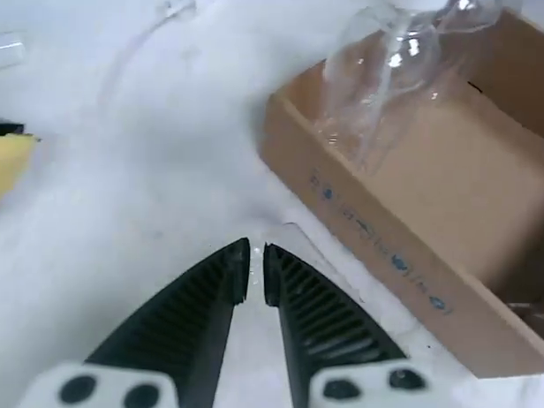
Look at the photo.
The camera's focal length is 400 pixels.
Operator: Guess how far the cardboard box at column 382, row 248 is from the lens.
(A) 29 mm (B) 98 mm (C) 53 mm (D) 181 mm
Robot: (D) 181 mm
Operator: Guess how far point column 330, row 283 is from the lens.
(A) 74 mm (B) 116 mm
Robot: (B) 116 mm
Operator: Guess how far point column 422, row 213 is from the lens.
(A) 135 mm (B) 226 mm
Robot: (B) 226 mm
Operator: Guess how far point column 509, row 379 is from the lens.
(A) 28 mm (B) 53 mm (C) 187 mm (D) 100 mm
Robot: (C) 187 mm
